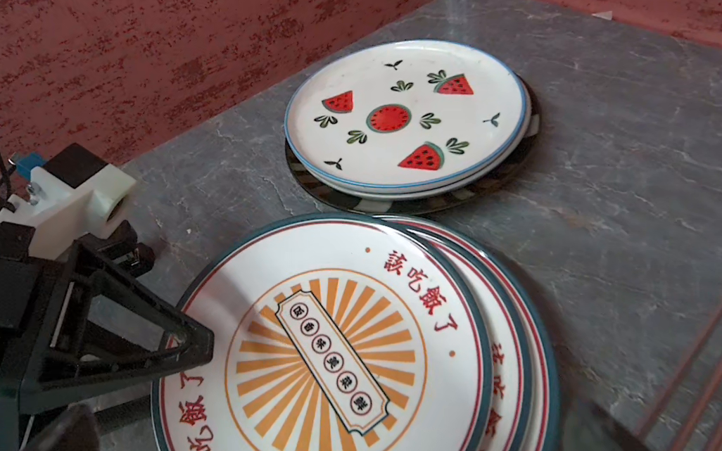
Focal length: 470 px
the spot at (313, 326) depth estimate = 29.0 cm
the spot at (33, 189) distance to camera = 24.0 cm
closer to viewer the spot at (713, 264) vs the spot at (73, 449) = the spot at (73, 449)
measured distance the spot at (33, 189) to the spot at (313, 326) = 17.1 cm
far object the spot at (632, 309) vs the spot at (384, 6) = the spot at (384, 6)
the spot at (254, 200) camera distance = 42.9 cm
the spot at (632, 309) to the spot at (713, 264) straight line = 6.2 cm
